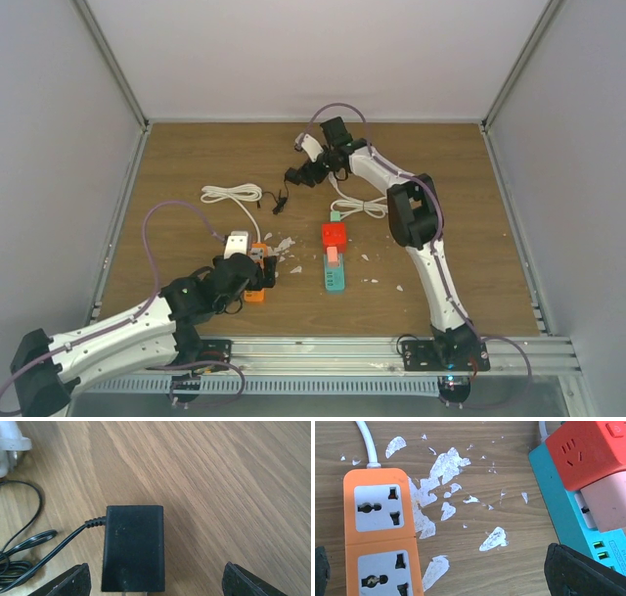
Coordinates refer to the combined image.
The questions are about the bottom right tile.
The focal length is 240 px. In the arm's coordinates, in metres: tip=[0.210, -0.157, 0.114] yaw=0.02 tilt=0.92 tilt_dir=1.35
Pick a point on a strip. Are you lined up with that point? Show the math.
Strip: at (381, 541)
Where the gripper would land, going straight down: (403, 573)
Error right in the image ~ -0.017 m
Error up in the image ~ 0.021 m
Image right, in the arm's axes = (cos(yaw), sin(yaw)) = (cos(0.02), sin(0.02)) = (1.000, 0.020)
Image up, in the arm's axes = (-sin(yaw), cos(yaw)) = (-0.020, 1.000)
Move = error right * image right + error up * image up = -0.017 * (1.000, 0.020) + 0.021 * (-0.020, 1.000) = (-0.017, 0.021) m
Target = tip + move = (0.210, -0.157) + (-0.017, 0.021) = (0.193, -0.136) m
Length of the move = sqrt((-0.017)**2 + 0.021**2) = 0.027 m
Lined up (within 0.02 m)? 0.027 >= 0.02, so no
